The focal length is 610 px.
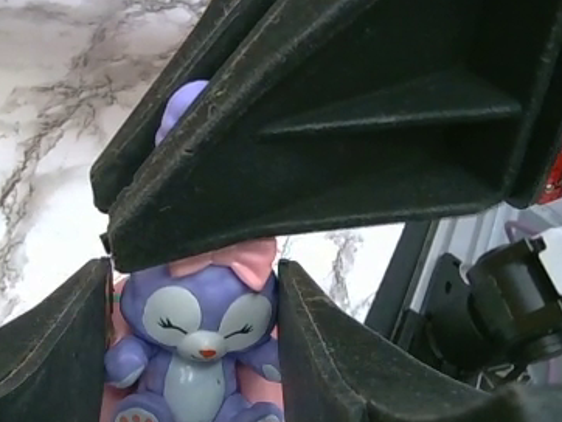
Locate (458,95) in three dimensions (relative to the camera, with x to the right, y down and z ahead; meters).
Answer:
(0.032, -0.021, 0.115)

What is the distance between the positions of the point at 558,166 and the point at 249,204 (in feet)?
0.199

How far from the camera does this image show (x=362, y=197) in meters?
0.126

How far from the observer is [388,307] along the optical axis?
0.588 metres

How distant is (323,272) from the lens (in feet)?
1.874

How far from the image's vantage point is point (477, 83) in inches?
4.63

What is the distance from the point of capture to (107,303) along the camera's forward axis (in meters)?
0.135

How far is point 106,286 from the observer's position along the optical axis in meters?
0.132

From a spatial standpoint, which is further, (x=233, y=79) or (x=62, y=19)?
(x=62, y=19)

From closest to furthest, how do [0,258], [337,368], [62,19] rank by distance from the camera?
[337,368] < [0,258] < [62,19]

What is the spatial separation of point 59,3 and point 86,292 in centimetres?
55.8

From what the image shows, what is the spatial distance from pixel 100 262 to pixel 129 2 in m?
0.566

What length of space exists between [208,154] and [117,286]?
0.053 meters

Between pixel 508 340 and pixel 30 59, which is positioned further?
pixel 30 59

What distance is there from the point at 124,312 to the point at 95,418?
23 millimetres

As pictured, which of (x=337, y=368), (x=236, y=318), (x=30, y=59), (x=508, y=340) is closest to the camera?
(x=337, y=368)

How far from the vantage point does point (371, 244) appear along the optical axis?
0.619 meters

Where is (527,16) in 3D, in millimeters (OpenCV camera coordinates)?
(41, -33, 105)

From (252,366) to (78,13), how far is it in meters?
0.549

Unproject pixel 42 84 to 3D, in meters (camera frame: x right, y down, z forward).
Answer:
(-0.216, -0.114, 0.528)

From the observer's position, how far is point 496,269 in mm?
492

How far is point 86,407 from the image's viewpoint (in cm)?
11.2
